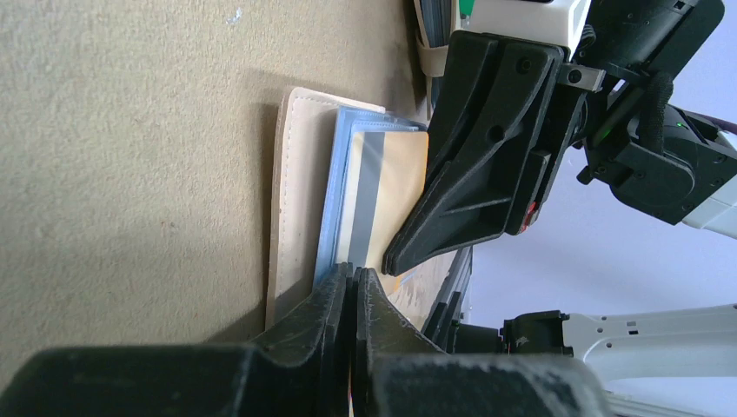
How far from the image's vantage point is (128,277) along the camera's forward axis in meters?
0.081

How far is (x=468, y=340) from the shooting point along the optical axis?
465 mm

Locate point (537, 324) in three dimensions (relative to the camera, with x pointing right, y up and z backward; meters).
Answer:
(0.194, -0.135, -0.439)

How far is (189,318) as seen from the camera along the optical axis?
0.319 ft

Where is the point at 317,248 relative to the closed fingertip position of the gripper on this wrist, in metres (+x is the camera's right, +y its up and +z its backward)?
(-0.014, 0.010, 0.007)

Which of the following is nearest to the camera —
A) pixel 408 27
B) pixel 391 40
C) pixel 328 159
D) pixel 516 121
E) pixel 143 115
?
pixel 143 115

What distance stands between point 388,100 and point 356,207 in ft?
0.369

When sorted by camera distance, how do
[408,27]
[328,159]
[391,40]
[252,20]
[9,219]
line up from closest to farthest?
1. [9,219]
2. [252,20]
3. [328,159]
4. [391,40]
5. [408,27]

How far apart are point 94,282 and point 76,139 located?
0.028 m

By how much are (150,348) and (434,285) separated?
1.355 ft

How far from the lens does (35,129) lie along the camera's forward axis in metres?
0.063

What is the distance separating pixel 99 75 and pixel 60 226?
0.098 ft

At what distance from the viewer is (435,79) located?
0.917 feet

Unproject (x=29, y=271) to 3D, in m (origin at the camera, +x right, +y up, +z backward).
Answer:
(-0.059, -0.011, -0.064)

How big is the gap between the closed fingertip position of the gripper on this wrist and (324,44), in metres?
0.094

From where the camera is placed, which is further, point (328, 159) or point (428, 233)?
point (428, 233)

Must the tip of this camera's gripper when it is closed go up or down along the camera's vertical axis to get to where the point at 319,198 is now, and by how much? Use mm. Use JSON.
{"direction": "up", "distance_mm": 29}

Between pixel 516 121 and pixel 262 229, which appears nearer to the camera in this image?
pixel 262 229

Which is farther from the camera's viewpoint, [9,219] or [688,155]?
[688,155]

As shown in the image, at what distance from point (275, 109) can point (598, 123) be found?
0.765 feet

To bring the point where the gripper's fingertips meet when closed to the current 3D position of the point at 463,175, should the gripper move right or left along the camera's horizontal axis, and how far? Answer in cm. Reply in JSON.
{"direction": "right", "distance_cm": 5.0}

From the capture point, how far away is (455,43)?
0.192m

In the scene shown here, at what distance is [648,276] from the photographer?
2.124ft

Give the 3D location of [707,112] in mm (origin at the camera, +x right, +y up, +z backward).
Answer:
(507, 148, -562)

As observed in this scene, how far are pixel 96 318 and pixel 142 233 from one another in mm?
19

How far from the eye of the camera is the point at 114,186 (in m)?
0.076

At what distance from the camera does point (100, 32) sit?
72 mm
